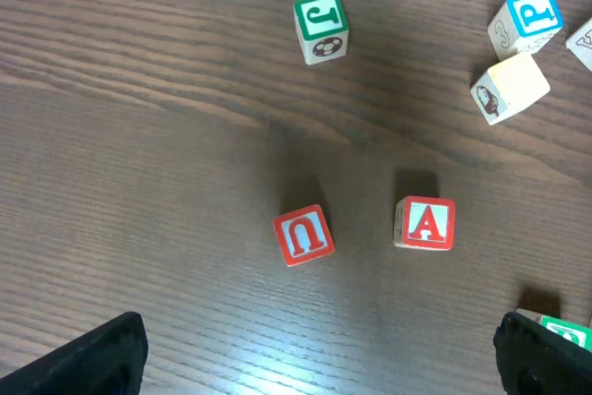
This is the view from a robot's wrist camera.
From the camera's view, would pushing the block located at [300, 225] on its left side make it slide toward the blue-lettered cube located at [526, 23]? Yes.
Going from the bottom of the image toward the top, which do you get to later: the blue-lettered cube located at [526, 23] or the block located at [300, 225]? The blue-lettered cube.
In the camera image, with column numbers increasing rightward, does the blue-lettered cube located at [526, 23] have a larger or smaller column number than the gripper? Larger.
